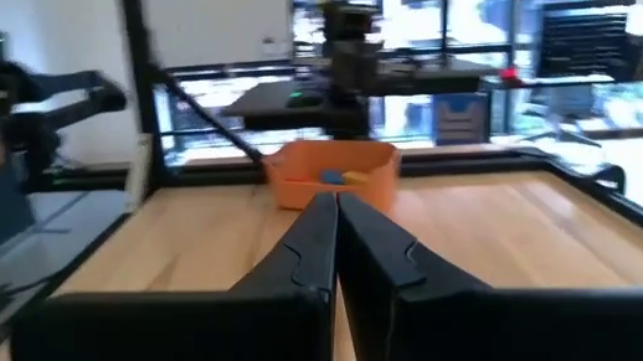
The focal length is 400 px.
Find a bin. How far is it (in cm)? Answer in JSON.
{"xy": [297, 164], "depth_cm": 73.4}
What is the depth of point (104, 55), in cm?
305.2
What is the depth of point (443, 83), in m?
1.100
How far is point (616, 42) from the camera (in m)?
2.138
